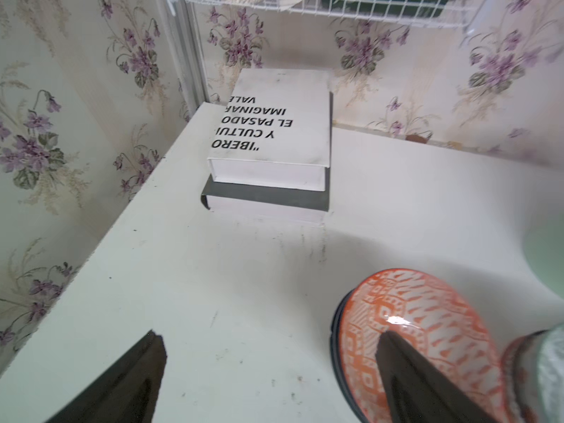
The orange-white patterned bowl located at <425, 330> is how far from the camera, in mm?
Around 224 millimeters.
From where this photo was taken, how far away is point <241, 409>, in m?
Around 0.228 meters.
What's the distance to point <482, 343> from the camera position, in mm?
Around 190 millimeters.
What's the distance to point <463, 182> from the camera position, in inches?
Around 15.8 inches.
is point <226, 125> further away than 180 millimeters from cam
Yes.
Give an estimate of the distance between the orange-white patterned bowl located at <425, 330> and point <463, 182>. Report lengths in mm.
Around 284 millimeters.
